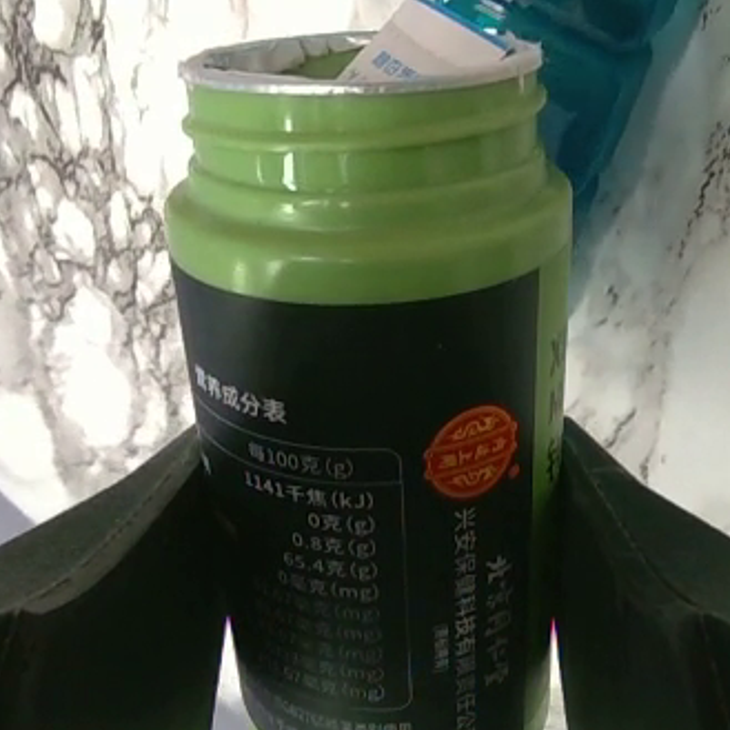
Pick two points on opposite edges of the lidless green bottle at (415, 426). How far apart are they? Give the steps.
Real size ≈ 4.6 cm
Endpoints: (200, 437), (563, 419)
Apparent size = √((563 − 200)² + (437 − 419)²) = 363 px
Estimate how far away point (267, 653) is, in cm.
11.5
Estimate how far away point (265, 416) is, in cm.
9.7
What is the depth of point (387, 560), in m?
0.102
